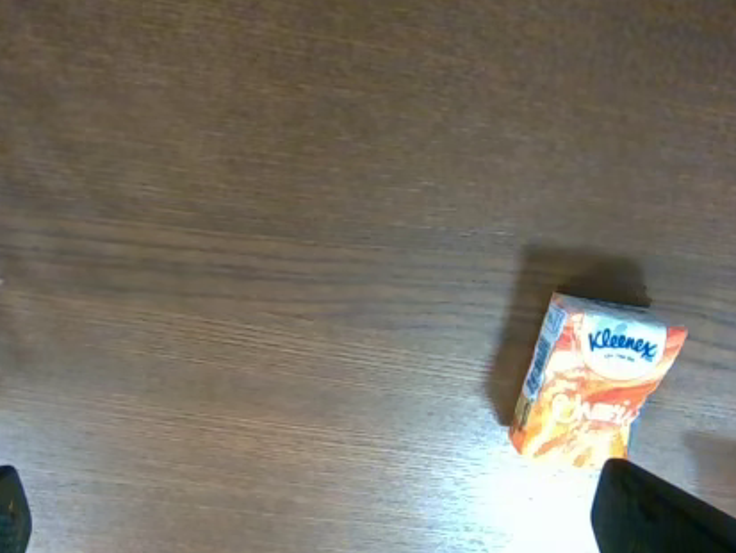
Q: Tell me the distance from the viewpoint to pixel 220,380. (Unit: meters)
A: 0.264 meters.
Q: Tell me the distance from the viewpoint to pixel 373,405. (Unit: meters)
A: 0.277 meters.
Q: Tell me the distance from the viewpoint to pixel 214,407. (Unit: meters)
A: 0.268 meters.
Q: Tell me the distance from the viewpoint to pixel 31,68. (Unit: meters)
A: 0.216 meters.
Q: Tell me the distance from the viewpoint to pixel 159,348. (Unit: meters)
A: 0.256 meters.
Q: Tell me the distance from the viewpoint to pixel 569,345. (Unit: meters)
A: 0.249 meters.
